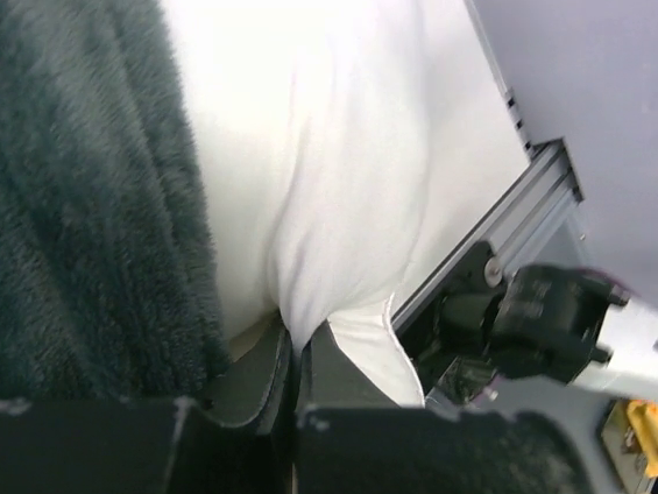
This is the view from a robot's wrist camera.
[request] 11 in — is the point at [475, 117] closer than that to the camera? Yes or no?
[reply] no
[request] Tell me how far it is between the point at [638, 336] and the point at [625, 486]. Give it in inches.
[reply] 20.2 in
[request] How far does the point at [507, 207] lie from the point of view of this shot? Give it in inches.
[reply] 20.9 in
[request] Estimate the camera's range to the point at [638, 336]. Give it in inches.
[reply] 12.4 in
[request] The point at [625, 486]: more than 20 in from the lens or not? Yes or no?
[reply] yes
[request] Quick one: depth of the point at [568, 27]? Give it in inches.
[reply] 20.2 in
